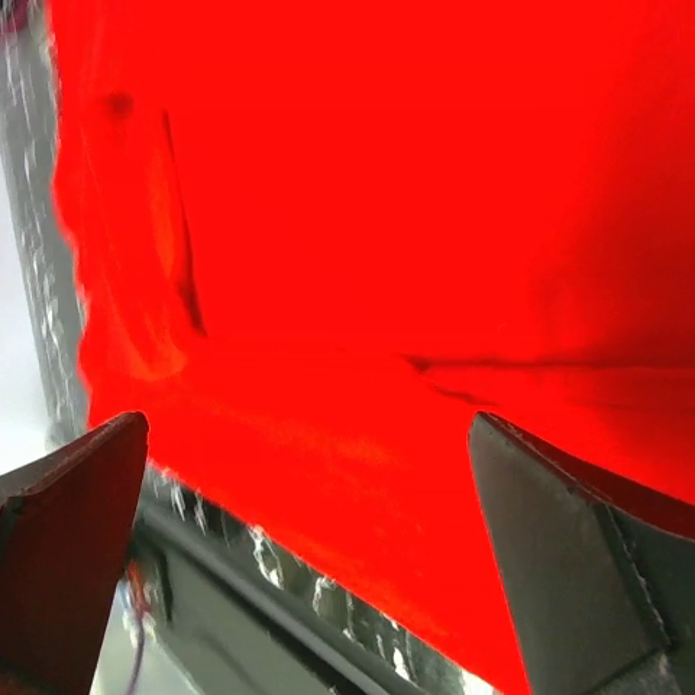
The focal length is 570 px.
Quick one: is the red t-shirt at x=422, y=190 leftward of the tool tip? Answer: no
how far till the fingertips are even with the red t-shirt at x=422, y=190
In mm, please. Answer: 82
